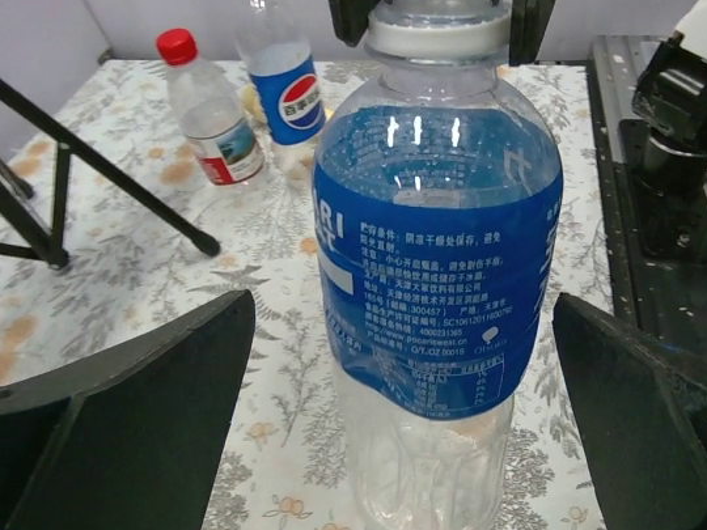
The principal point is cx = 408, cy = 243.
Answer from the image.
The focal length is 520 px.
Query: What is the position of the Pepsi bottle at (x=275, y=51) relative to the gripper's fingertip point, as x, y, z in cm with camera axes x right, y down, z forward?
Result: (-11.1, -17.9, 28.2)
